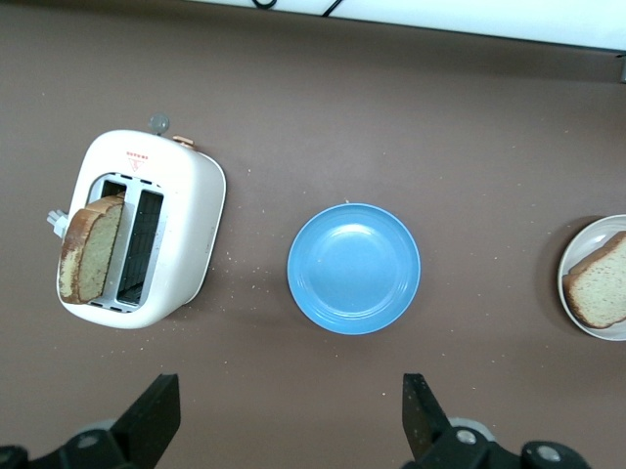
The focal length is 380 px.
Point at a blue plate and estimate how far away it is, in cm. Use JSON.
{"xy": [353, 264], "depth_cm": 58.0}
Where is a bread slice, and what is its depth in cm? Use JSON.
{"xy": [92, 230], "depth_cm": 35.8}
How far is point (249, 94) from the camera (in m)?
0.56
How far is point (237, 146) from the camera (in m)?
0.57
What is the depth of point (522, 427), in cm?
61.9
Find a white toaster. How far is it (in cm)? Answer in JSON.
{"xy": [172, 186], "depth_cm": 41.0}
